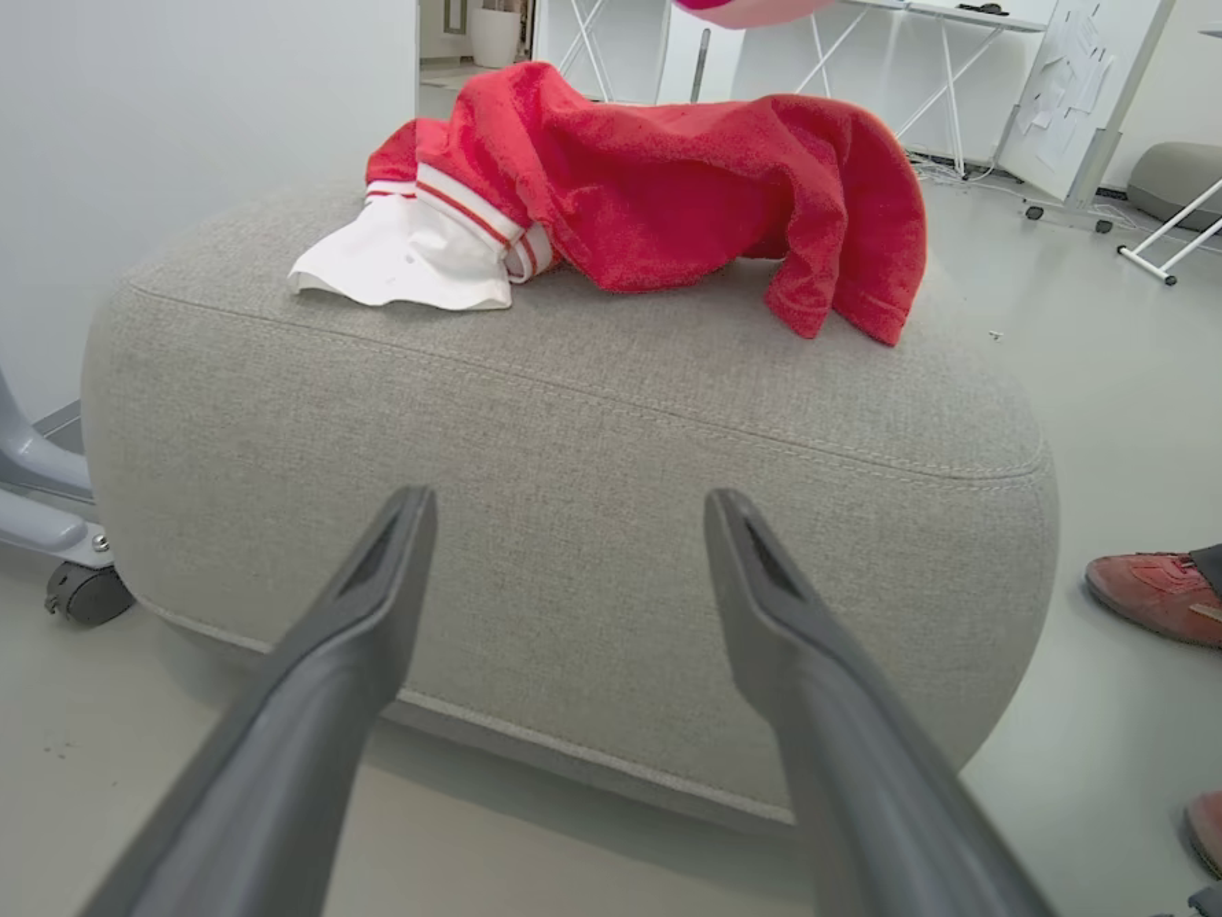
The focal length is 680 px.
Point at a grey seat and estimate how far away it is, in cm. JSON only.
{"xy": [562, 413], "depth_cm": 30.9}
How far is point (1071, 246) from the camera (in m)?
2.17
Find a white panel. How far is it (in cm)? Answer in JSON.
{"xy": [397, 260], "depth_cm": 33.9}
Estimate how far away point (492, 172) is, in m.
0.32
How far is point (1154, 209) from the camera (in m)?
2.63
